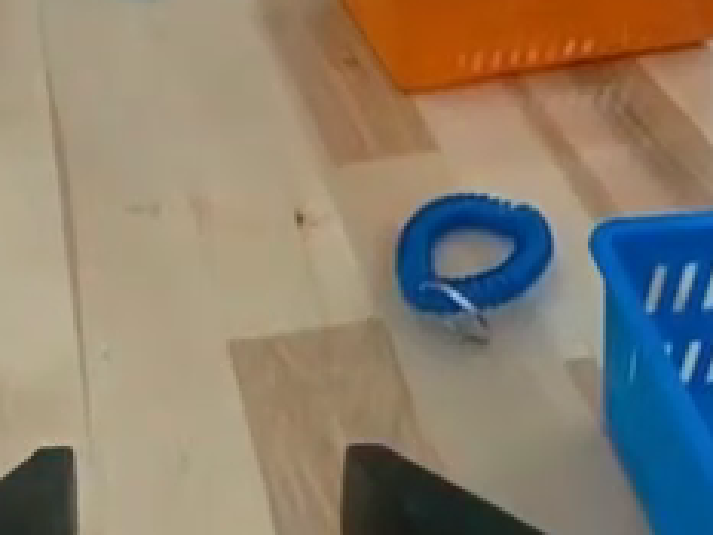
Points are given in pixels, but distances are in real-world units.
Going straight from the point at [561, 19] to the point at [249, 496] covers 22 centimetres.
Measured in 3D, the distance from the point at [289, 377] to the point at [231, 151] is 11 centimetres.
The extra depth of the point at [671, 93] over the point at [289, 377] is 11 centimetres.
The 3D distance between the point at [494, 99] and the point at [671, 93] comes to 6 centimetres.
The point at [249, 496] is at a depth of 25 centimetres.
